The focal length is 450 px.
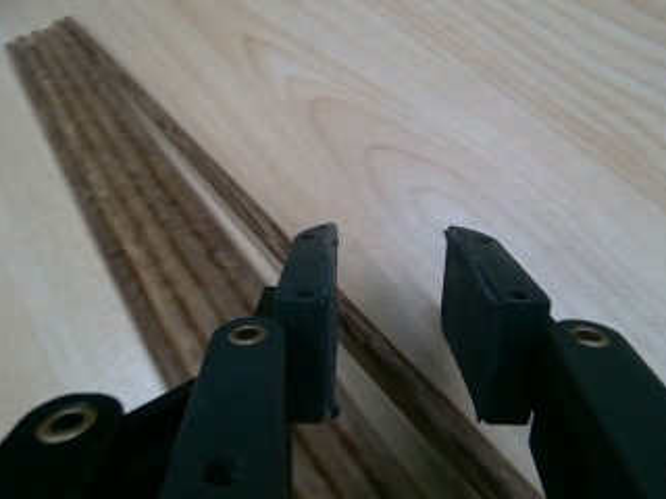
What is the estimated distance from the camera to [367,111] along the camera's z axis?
15.0 centimetres

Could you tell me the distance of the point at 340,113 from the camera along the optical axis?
151mm

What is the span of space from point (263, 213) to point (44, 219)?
2.82 inches

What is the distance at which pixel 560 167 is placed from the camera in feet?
0.420

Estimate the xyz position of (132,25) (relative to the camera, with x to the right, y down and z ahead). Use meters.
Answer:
(-0.084, -0.093, 0.192)

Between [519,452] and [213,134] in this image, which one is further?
[213,134]

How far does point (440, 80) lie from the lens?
0.498 feet

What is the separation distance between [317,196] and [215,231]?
0.032m

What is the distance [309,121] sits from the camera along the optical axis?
0.151m

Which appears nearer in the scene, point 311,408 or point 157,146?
point 311,408

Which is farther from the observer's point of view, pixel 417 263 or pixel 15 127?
pixel 15 127

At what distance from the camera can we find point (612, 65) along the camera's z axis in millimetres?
144

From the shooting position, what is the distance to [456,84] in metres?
0.150

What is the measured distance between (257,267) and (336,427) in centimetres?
4.8

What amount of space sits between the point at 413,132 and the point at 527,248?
52 millimetres

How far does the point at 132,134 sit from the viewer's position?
0.159 m

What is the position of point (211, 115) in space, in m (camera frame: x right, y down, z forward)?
(-0.042, -0.047, 0.159)

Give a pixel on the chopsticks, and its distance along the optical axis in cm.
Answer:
[138, 223], 14.0 cm
